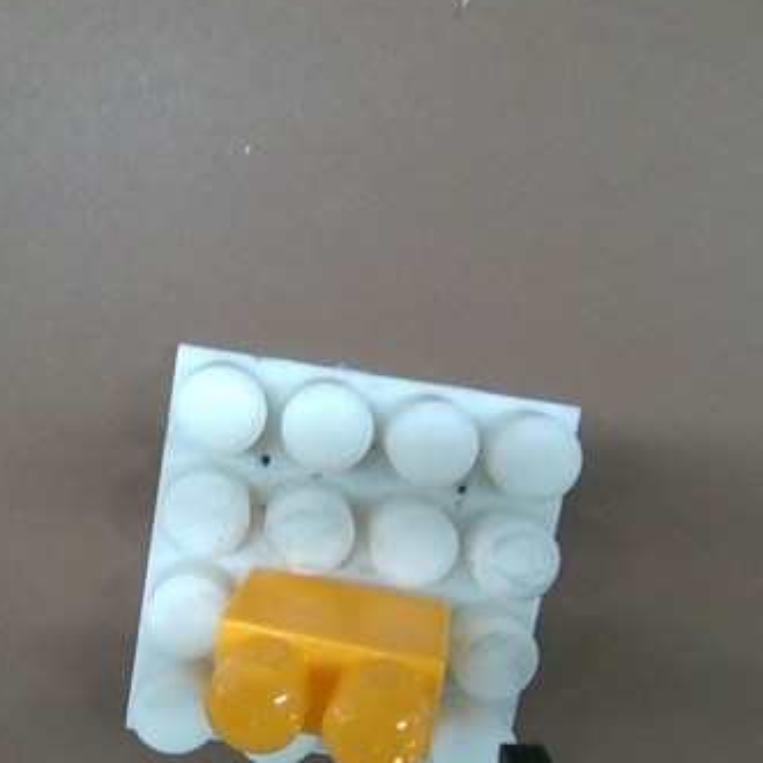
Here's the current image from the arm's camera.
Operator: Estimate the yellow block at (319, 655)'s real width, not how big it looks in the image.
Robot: 6.2 cm
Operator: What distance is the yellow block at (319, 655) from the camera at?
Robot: 24.4 cm
